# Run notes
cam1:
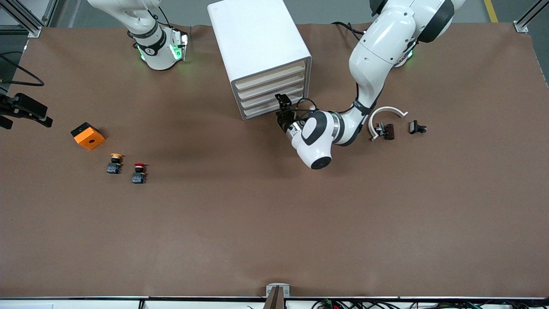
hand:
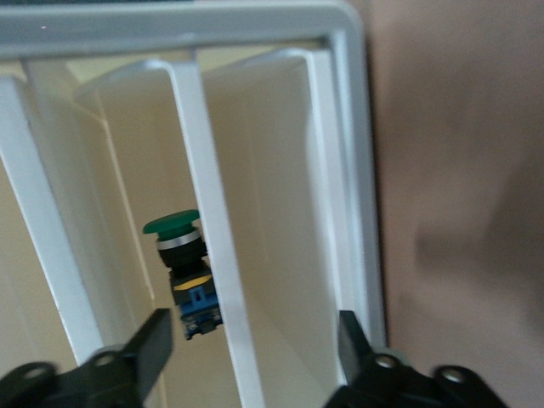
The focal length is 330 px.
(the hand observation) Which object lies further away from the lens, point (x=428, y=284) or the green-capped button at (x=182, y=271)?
the green-capped button at (x=182, y=271)

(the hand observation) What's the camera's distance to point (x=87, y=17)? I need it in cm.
11.7 cm

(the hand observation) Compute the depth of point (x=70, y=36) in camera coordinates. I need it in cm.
11.6 cm

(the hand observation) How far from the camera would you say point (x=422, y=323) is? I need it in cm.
17.2 cm

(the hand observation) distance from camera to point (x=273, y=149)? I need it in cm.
24.4 cm

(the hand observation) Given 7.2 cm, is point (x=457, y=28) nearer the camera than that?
no

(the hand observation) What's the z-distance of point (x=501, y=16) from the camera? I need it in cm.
10.6 cm

